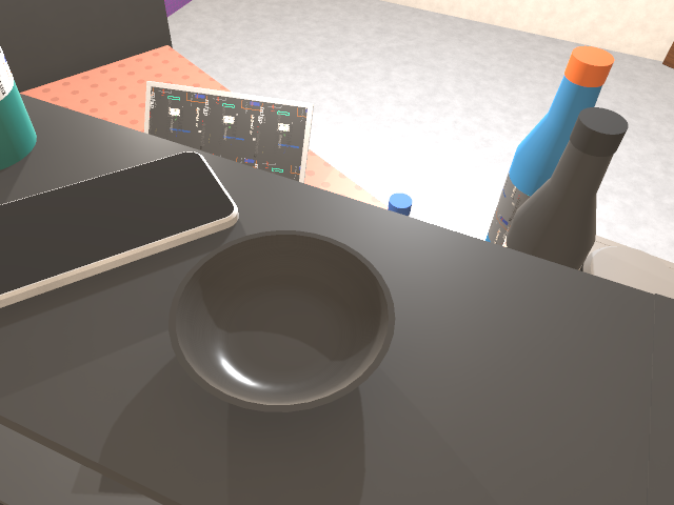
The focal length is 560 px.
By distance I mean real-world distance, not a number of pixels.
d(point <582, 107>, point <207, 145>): 73.8 cm
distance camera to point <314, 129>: 284.1 cm
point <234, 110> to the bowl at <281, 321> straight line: 80.6 cm
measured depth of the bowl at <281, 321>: 27.0 cm
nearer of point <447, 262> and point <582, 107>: point <447, 262>
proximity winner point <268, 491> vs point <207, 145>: point <268, 491>
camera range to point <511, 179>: 49.2 cm
